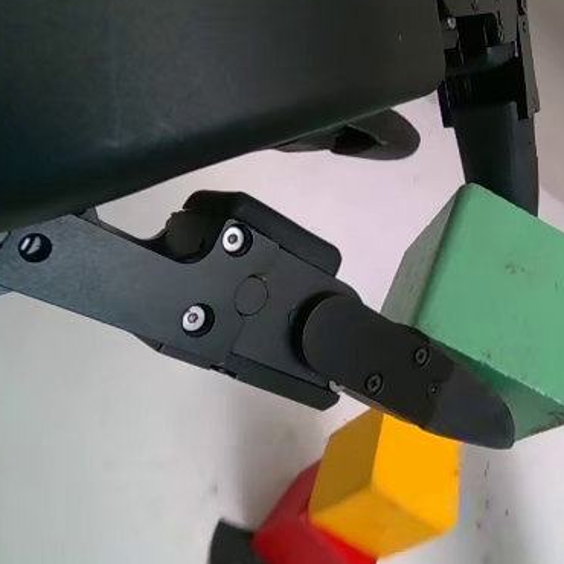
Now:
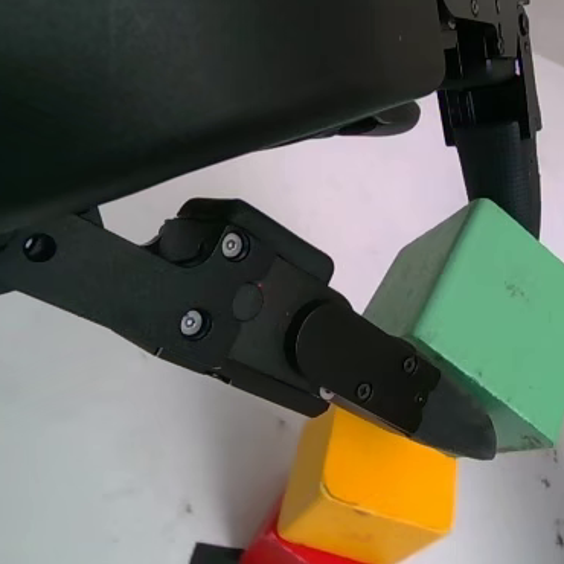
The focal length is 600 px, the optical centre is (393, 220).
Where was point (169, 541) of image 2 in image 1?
[198, 514]
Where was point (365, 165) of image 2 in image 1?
[374, 231]
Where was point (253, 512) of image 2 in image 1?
[262, 503]
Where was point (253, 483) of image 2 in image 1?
[264, 480]
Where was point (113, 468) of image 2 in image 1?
[160, 445]
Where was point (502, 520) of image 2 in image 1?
[444, 548]
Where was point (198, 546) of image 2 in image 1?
[220, 523]
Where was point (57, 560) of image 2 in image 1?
[113, 512]
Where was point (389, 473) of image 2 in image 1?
[414, 478]
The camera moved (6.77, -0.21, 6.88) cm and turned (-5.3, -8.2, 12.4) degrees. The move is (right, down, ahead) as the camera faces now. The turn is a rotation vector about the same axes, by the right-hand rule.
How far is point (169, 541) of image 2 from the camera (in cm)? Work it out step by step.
Match in image 1: (198, 514)
Lens distortion: small
Without the rotation = (198, 514) rotated by (5.3, 8.2, -12.4) degrees = (351, 465)
Parallax in x = 351 - 169 = 182 px
Pixels from centre = 351 - 393 = -42 px
Depth = (focal length · move right - pixels from centre · move ahead) / parallax = (600 · 6.77 - (-42) · 6.88) / 182 = (4062 - (-288.96)) / 182 = 4350.96 / 182 = 23.9 cm
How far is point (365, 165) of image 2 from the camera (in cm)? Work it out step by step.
Match in image 1: (374, 231)
Lens distortion: small
Without the rotation = (374, 231) rotated by (5.3, 8.2, -12.4) degrees = (456, 170)
Parallax in x = 456 - 365 = 91 px
Pixels from centre = 456 - 393 = 63 px
Depth = (focal length · move right - pixels from centre · move ahead) / parallax = (600 · 6.77 - 63 · 6.88) / 91 = (4062 - 433.44) / 91 = 3628.56 / 91 = 39.9 cm
